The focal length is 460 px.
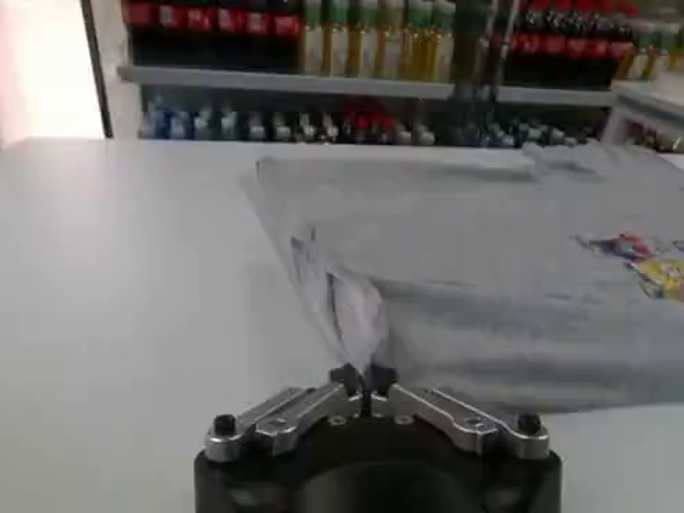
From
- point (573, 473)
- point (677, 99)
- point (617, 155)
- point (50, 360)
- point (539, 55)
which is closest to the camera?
point (573, 473)

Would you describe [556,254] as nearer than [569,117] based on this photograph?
Yes

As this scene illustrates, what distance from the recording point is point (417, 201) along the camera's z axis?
437 millimetres

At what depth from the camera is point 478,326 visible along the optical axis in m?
0.28

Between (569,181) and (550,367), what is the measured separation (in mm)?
339

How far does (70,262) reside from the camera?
30.1 centimetres

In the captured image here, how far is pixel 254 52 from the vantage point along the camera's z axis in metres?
1.20

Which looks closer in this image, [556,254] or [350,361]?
[350,361]

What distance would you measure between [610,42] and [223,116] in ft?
3.72

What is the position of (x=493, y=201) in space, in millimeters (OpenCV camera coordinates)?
(149, -54, 454)

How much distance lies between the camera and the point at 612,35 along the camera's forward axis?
52.87 inches

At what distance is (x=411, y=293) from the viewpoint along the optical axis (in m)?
0.29

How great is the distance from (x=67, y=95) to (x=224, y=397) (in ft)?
6.07

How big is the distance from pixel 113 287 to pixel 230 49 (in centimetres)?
106.1

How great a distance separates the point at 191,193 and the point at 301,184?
0.333ft

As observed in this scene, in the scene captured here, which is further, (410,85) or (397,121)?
(397,121)

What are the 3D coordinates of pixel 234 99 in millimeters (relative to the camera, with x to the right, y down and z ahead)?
(-328, -478, 1402)

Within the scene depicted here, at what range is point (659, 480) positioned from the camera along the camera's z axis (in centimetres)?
20.0

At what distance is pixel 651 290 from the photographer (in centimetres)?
33.7

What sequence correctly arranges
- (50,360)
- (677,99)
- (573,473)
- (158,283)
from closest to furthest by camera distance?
(573,473), (50,360), (158,283), (677,99)

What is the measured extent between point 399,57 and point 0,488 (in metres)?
1.27

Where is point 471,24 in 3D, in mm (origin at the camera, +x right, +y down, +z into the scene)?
(336, -603, 1203)

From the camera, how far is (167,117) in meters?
1.32
